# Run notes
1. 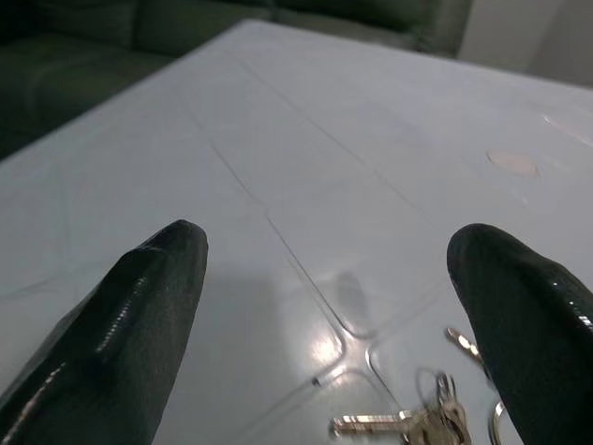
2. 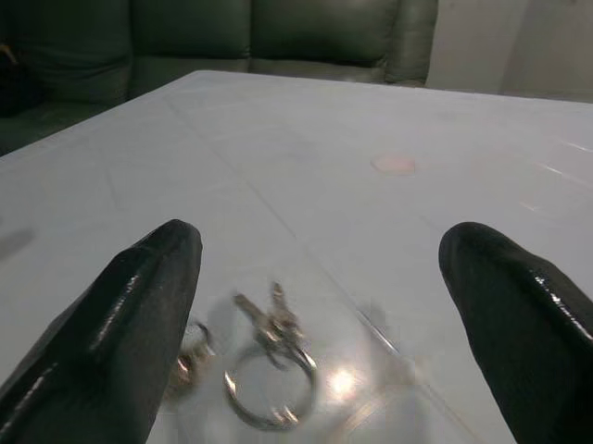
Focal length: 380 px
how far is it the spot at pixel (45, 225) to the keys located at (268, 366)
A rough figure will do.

8 inches

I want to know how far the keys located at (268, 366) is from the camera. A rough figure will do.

7 inches

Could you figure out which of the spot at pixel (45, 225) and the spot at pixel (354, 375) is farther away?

The spot at pixel (45, 225)

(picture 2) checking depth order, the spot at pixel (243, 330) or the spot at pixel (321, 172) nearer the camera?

The spot at pixel (243, 330)

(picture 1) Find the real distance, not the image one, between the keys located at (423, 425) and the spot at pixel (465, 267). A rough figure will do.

3 inches

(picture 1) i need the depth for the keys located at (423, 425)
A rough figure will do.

6 inches

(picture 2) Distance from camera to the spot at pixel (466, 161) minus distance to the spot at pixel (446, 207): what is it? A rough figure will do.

4 inches

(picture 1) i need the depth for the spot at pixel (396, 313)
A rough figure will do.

8 inches

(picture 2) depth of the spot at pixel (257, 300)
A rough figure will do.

8 inches

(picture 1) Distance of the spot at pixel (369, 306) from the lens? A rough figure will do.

8 inches

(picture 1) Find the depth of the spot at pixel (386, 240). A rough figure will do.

10 inches

